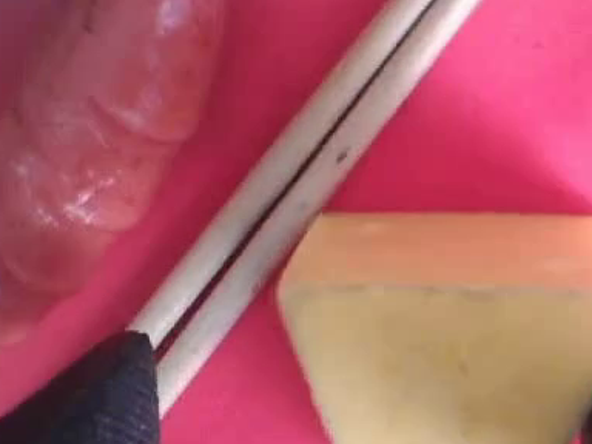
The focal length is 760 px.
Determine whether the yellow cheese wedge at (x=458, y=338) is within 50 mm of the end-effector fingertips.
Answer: Yes.
